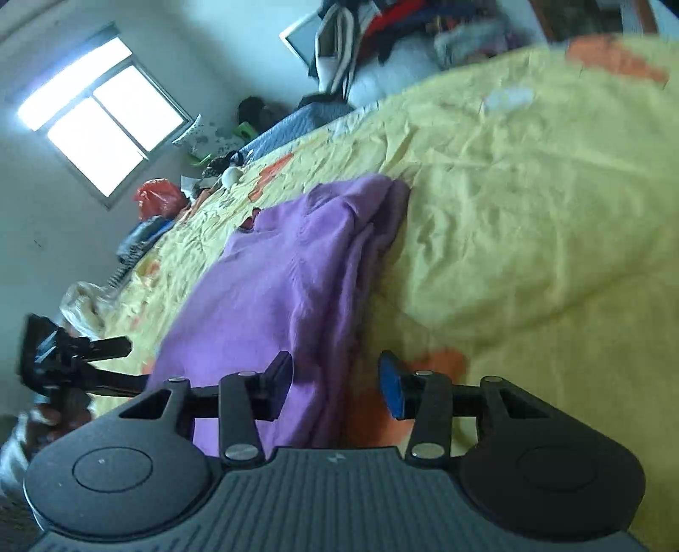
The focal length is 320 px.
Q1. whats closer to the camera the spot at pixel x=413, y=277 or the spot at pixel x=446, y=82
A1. spot at pixel x=413, y=277

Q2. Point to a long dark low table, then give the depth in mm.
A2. not visible

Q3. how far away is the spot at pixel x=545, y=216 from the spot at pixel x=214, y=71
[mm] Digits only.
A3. 3378

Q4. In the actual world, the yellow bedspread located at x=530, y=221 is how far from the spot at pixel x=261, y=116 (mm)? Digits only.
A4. 2864

